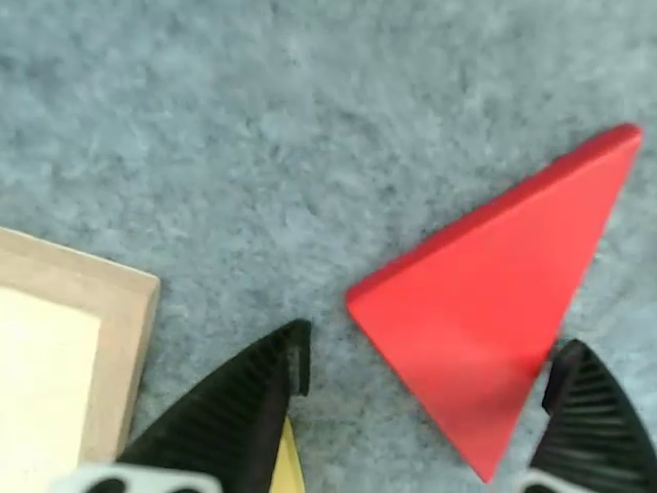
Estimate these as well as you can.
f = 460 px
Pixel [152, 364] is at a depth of 12.3 cm.
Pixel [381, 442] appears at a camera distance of 13.1 cm.
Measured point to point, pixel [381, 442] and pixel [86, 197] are 9.9 cm apart.
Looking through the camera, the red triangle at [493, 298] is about 10.3 cm away.
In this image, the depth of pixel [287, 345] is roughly 10.5 cm.
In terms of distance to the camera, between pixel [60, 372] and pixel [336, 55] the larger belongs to pixel [60, 372].
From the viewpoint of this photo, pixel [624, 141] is 8.9 cm away.
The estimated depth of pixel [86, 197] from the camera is 10.4 cm.
